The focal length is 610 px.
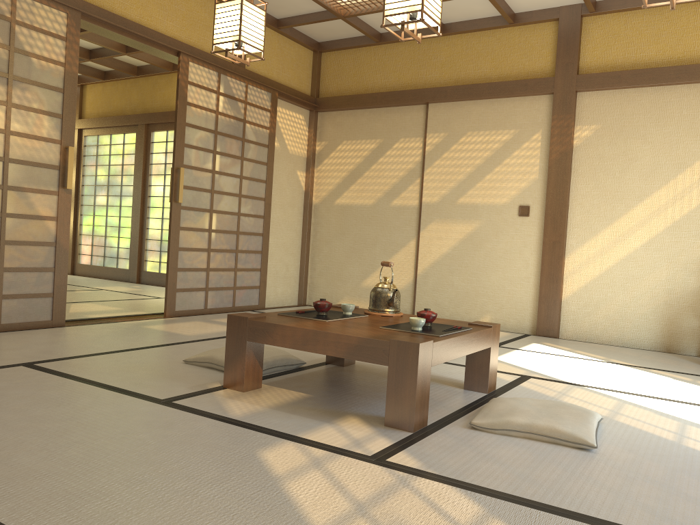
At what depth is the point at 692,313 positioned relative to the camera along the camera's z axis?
4.97 metres

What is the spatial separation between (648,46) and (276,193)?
3.76 m

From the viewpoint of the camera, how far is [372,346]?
2.45 m

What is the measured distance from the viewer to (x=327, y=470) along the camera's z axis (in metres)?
1.90

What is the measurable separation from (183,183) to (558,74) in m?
3.49

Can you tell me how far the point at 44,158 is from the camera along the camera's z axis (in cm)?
419

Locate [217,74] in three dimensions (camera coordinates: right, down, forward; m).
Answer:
(-1.21, -1.71, 5.52)

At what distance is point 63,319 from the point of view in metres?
4.39

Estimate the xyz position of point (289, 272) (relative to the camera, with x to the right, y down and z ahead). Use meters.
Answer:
(-0.68, 0.11, 6.81)

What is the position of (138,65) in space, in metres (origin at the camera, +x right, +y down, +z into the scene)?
(-2.94, -2.74, 8.43)

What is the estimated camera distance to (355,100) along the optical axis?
6.61m

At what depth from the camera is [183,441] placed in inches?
82.2

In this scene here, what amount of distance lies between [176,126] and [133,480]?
12.9 feet

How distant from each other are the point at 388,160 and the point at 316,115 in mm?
1078

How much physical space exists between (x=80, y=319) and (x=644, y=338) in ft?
15.2

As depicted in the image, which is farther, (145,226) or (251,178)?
(145,226)

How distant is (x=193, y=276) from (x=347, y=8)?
2921 mm

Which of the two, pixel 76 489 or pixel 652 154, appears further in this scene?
pixel 652 154

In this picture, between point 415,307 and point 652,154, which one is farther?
point 415,307

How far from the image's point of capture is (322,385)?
3039 mm

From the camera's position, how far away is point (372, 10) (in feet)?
18.5

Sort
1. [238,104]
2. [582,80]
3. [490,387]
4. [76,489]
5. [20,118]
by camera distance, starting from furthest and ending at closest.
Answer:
1. [238,104]
2. [582,80]
3. [20,118]
4. [490,387]
5. [76,489]

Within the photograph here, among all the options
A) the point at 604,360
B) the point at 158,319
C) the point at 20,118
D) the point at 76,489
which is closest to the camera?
the point at 76,489
